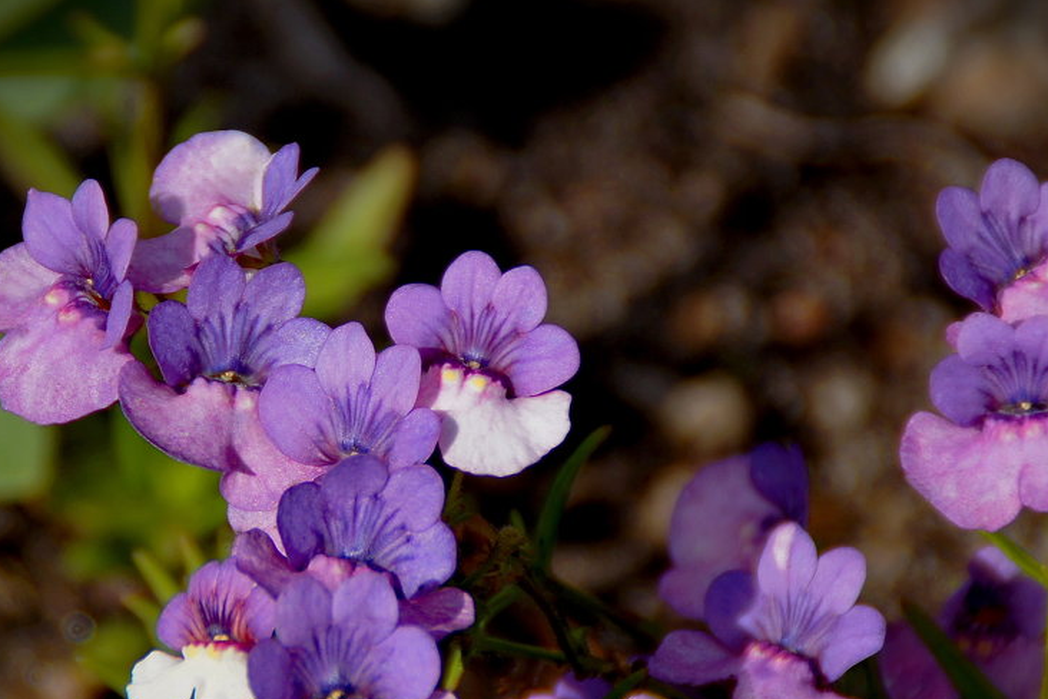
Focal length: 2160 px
What's the distance from my viewpoint to the purple flower near (55, 307)?
A. 262 millimeters B. 179 millimeters
-> B. 179 millimeters
I'd like the distance from the camera to the cluster of purple flowers near (287, 453).
A. 361 millimeters B. 170 millimeters
-> B. 170 millimeters
how far between the cluster of purple flowers near (287, 453) and the purple flower near (55, 307)
A. 9 millimeters B. 15 millimeters C. 25 millimeters
-> C. 25 millimeters
